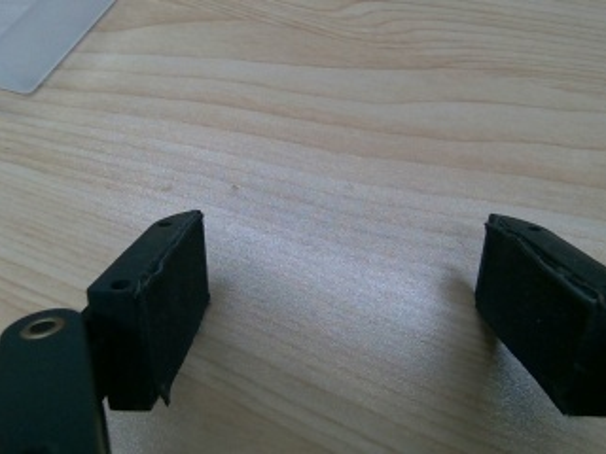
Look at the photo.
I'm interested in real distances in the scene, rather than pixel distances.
Pixel (260, 405) and pixel (144, 280) sit about 0.05 m from each other.
Comparing pixel (379, 67) and pixel (510, 248), the smaller distance from the camera belongs to pixel (510, 248).
Pixel (279, 118) is more remote from the camera than pixel (260, 405) by 0.04 m.
Pixel (114, 271) has a depth from the camera of 0.07 m.
